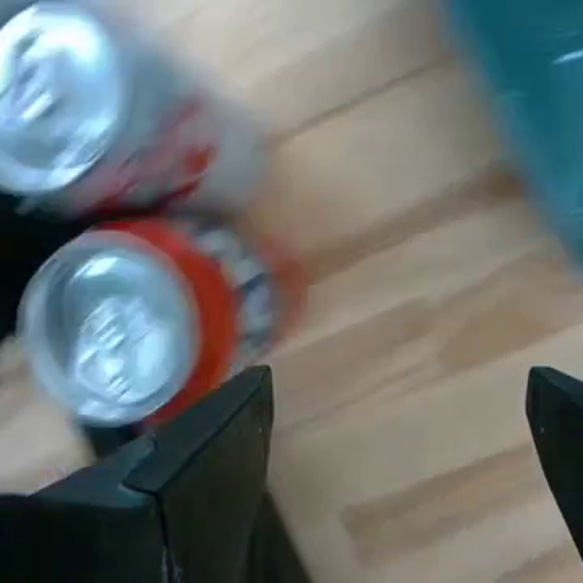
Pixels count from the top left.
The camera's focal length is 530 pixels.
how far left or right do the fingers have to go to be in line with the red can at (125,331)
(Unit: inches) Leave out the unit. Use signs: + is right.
-3.0
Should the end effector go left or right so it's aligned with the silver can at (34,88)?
left
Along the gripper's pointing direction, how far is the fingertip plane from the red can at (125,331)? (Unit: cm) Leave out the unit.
4.2
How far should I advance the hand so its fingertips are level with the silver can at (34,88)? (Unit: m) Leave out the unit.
0.050
